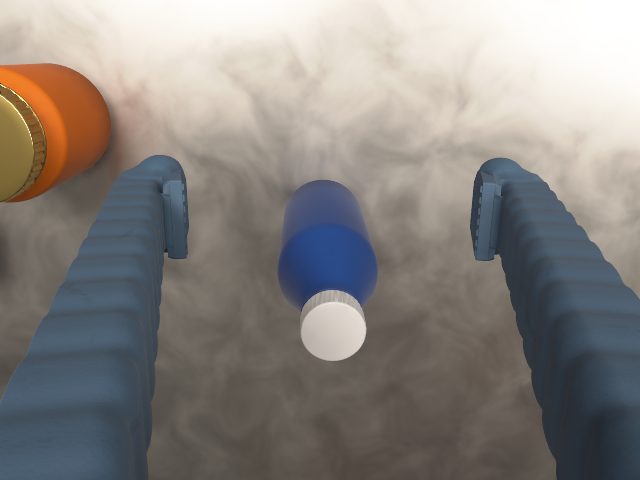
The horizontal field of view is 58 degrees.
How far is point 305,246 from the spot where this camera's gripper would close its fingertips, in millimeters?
56

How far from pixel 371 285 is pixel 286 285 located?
0.052 metres

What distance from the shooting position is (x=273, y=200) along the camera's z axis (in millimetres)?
498

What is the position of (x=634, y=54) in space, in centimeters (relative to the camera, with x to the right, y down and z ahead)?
(25.4, -15.0, 46.7)

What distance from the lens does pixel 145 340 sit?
130 millimetres

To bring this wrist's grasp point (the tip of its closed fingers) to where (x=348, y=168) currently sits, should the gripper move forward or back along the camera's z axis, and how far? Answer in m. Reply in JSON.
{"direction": "forward", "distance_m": 0.188}

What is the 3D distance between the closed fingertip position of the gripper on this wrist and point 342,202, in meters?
0.123

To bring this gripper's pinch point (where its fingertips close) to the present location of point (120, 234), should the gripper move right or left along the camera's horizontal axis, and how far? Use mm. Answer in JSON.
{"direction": "left", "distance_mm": 71}

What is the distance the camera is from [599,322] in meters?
0.126

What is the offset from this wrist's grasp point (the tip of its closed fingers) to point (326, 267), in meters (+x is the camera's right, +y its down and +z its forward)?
(-0.002, 0.035, 0.028)

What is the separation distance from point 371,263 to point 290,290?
0.053m

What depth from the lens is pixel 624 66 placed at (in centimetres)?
46.9

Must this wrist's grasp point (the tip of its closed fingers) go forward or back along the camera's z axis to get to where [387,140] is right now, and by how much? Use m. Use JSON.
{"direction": "forward", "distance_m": 0.182}

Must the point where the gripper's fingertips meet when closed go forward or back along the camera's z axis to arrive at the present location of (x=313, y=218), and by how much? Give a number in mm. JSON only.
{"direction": "forward", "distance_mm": 77}

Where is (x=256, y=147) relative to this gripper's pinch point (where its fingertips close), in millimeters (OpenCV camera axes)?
(-58, -58, 181)

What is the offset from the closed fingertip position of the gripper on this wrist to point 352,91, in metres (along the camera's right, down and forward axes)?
(0.021, -0.102, 0.169)

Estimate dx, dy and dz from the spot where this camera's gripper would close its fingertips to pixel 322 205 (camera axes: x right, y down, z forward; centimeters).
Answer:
(-0.4, -0.5, 10.4)

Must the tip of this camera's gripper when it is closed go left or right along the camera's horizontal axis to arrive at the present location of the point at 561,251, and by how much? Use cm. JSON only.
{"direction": "right", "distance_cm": 6.8}

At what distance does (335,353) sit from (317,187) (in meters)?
0.192

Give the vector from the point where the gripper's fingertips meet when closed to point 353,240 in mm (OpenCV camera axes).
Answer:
(15, 20, 54)
